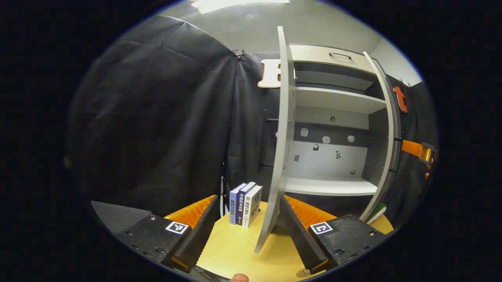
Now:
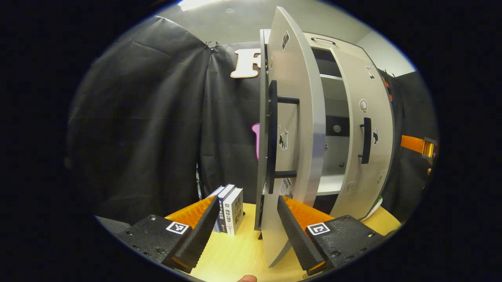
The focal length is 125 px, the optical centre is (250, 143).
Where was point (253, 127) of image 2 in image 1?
[276, 133]
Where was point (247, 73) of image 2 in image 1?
[272, 84]
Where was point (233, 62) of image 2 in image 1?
[260, 71]
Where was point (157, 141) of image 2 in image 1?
[192, 140]
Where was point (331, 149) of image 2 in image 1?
[344, 158]
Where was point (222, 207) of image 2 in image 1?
[243, 200]
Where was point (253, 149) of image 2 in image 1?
[273, 152]
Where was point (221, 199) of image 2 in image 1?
[243, 193]
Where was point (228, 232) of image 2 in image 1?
[243, 225]
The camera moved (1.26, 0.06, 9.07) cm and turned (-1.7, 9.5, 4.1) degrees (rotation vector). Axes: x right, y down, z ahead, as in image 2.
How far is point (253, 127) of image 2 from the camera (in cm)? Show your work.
Same point in image 1: (276, 133)
Lens distortion: small
Without the rotation = (276, 133) rotated by (1.7, -9.5, -4.1) degrees = (254, 128)
Disparity in x = 254 - 253 = 1 px, too small to triangulate
Depth by eye: about 69.7 cm
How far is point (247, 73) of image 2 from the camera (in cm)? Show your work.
Same point in image 1: (272, 84)
Lens distortion: too large to triangulate
Depth by eye: about 66.4 cm
